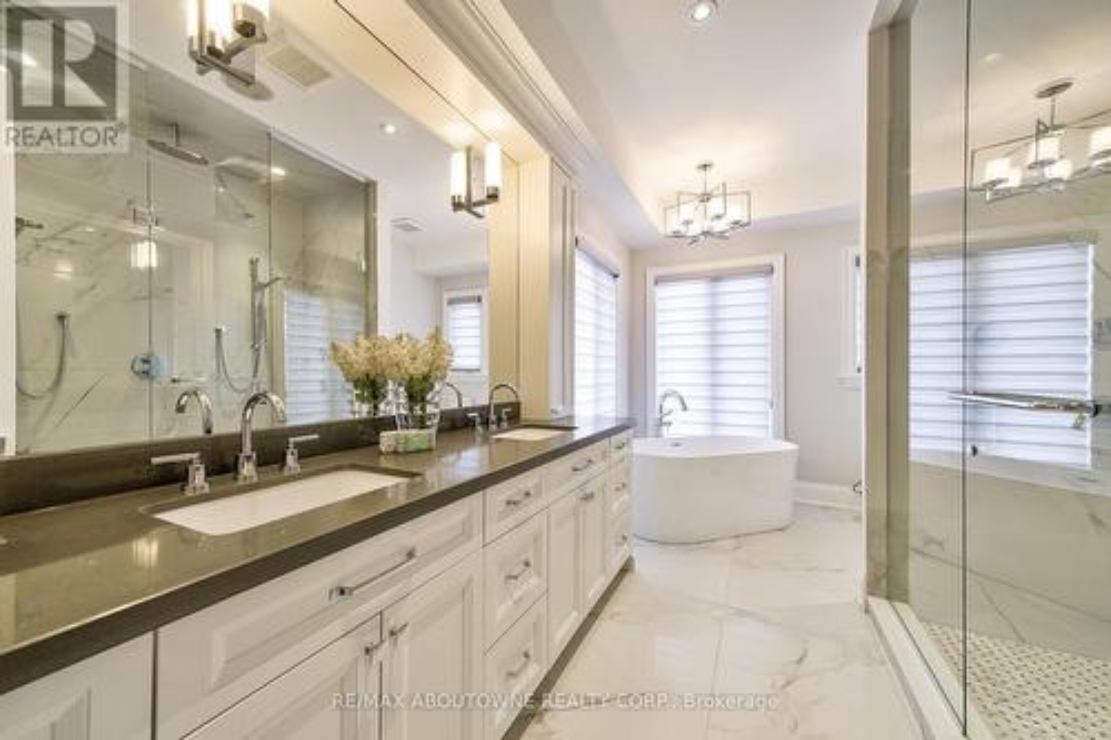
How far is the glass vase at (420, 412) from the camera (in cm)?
181.1
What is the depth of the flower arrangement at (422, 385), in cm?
180.2
